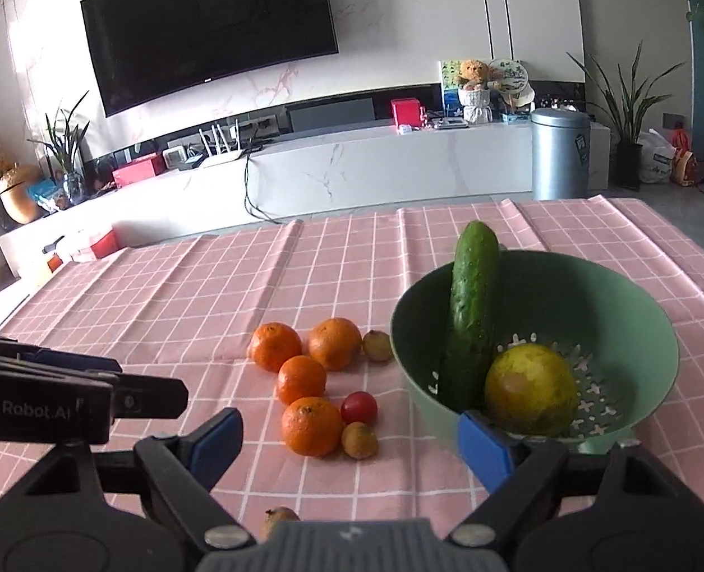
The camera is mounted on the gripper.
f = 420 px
What's nearer the camera in this picture, point column 7, row 457 or point column 531, row 143?
Answer:
Point column 7, row 457
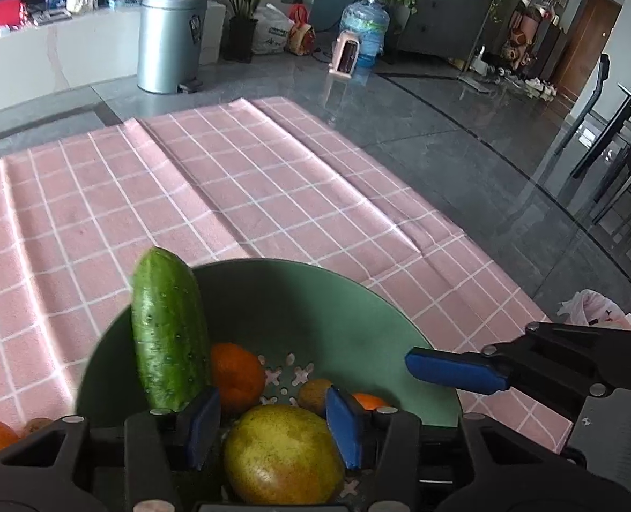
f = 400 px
What's nearer the camera in this picture, point column 209, row 108 or point column 137, row 375?
Answer:
Point column 137, row 375
